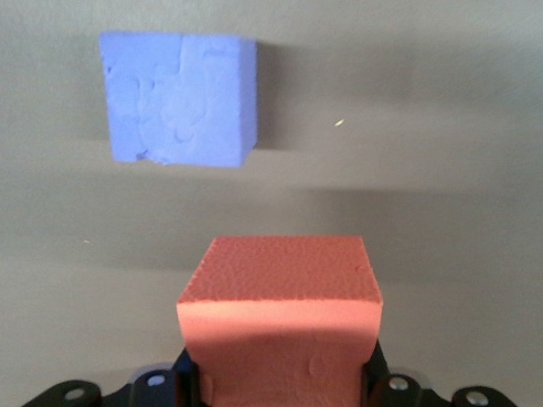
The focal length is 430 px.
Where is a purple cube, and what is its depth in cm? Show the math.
Position in the image: (178, 98)
Opposite edges: (176, 164), (179, 35)
Apparent span = √((179 − 176)² + (164 − 35)²) = 129 px
True span ≈ 5.5 cm
Distance from the camera = focal length × true span / apparent span = 430 × 5.5 / 129 = 18.3 cm
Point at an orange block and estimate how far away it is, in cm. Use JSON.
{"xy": [278, 304], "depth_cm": 11.6}
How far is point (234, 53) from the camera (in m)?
0.17
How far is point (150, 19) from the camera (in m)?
0.23
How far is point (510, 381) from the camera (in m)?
0.31
